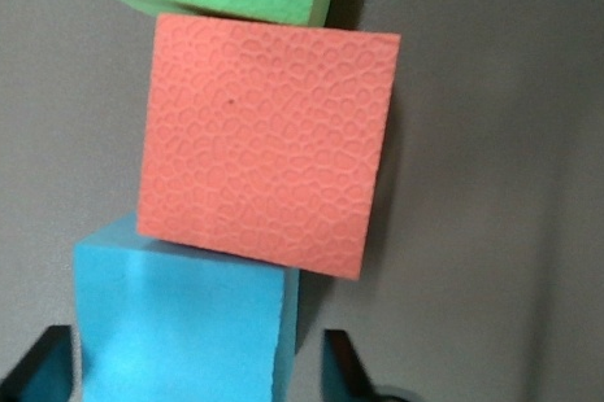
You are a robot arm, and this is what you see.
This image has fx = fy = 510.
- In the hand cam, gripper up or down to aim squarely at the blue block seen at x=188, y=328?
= up
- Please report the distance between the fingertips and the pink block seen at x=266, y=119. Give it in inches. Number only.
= 3.4
